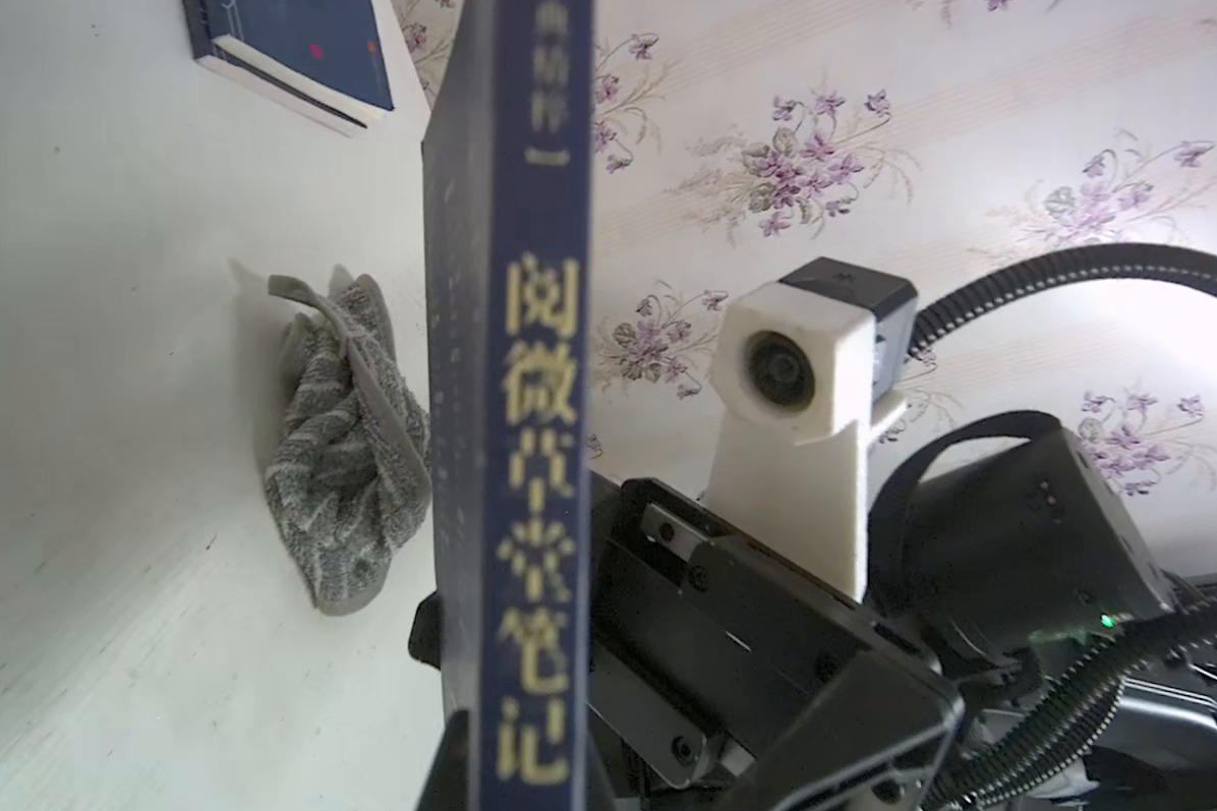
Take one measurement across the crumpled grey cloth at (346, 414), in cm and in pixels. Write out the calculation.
True size ~ 16.8 cm
Edges: (346, 277), (346, 614)
Apparent size = 614 - 277 = 337 px
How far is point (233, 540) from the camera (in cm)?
27.0
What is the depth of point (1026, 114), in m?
0.580
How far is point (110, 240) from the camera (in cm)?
24.9
